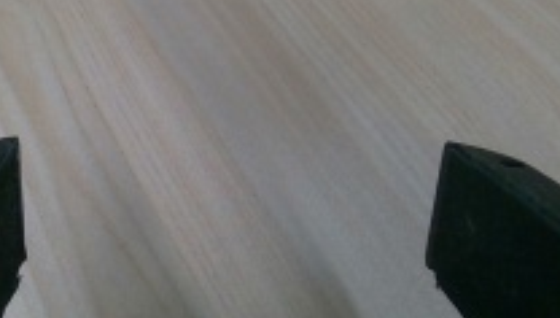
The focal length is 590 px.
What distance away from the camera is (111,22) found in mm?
155

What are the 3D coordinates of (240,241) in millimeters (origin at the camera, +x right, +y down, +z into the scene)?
(-9, 19, 137)

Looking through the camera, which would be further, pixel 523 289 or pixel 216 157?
pixel 216 157

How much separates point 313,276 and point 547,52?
0.087 meters

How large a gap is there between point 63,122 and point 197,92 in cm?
3.6

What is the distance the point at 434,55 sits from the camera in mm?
162

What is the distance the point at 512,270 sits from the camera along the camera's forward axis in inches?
3.33

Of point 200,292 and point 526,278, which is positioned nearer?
point 526,278

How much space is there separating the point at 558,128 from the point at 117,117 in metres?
0.109

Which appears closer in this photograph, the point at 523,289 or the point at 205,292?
the point at 523,289

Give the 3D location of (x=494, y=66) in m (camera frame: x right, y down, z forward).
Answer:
(0.054, -0.024, 0.163)

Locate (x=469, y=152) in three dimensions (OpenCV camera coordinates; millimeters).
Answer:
(28, -1, 95)

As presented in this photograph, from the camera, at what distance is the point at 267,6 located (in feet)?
0.534

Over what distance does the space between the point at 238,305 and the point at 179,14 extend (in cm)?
8.0

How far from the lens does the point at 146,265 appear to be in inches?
5.18

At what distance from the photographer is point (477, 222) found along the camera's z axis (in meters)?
0.091

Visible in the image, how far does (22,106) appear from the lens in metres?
0.143

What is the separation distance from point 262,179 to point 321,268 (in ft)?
0.080

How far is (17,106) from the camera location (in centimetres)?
14.2

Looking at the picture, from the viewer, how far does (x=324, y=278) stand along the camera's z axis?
0.136 m

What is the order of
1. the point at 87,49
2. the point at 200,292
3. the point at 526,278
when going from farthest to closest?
the point at 87,49
the point at 200,292
the point at 526,278

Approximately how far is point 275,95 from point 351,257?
4.4cm

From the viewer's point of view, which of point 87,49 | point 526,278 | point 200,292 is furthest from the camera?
point 87,49
